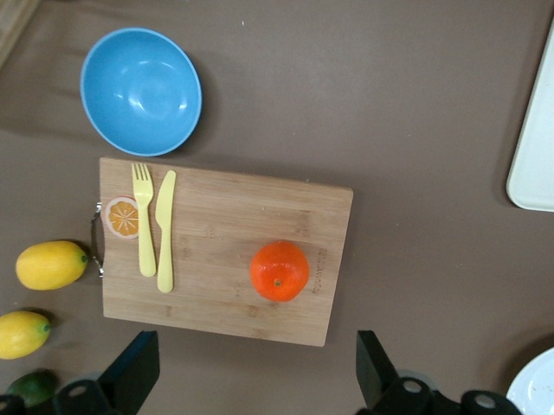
Edge to edge, how wide is the orange at (280, 268)? Report lengths in millimeters. Number only. 72
